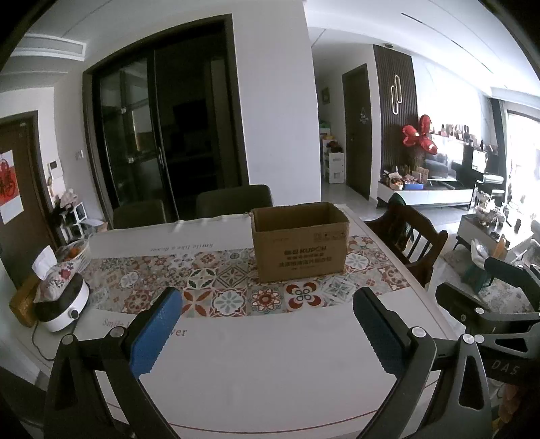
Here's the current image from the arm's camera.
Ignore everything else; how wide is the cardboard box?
22.9cm.

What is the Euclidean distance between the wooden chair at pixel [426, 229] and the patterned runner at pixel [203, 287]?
77.8cm.

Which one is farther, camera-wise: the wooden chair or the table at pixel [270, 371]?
The wooden chair.

